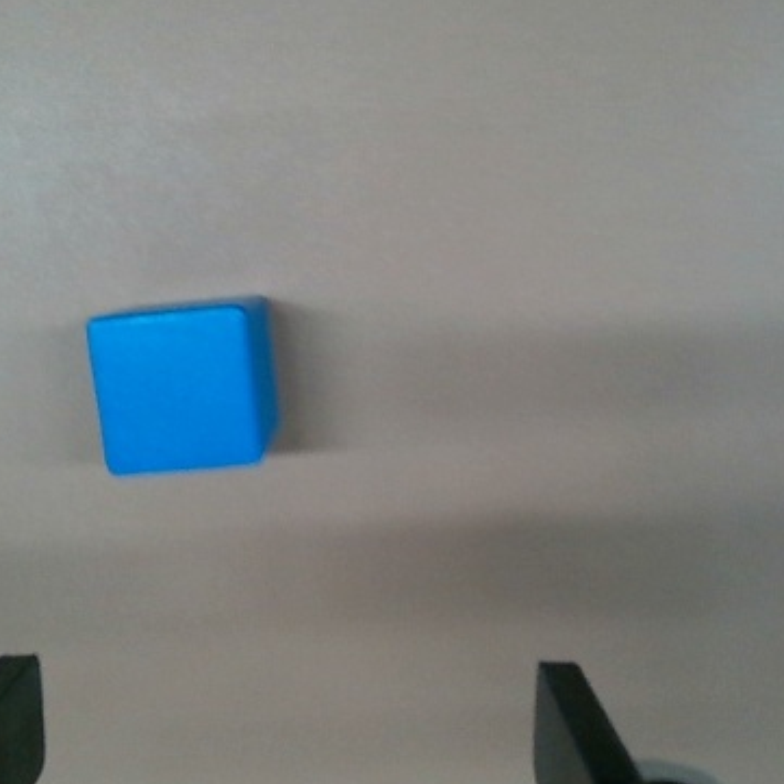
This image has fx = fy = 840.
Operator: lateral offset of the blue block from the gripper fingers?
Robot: 3.9cm to the left.
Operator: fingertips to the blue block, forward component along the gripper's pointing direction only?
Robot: About 8.9cm.
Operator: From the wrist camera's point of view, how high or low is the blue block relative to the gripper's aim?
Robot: 4.6cm up.
